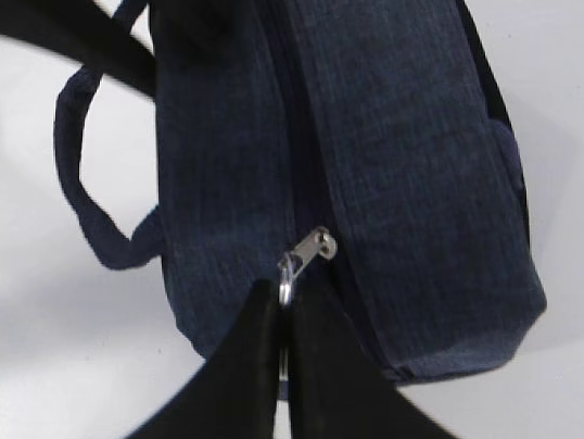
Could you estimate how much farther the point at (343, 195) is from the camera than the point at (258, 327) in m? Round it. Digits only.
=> 0.04
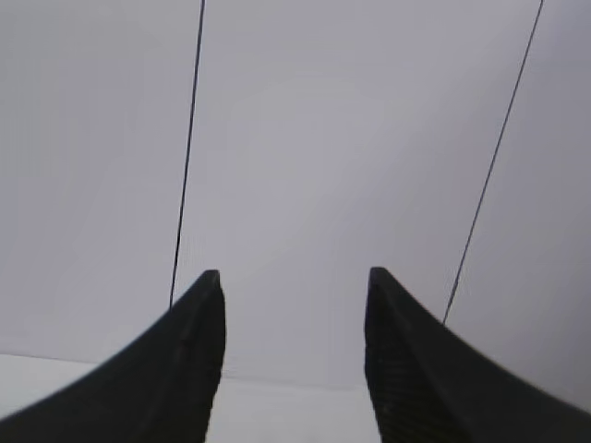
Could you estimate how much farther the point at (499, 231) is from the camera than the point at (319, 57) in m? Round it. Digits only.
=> 0.08
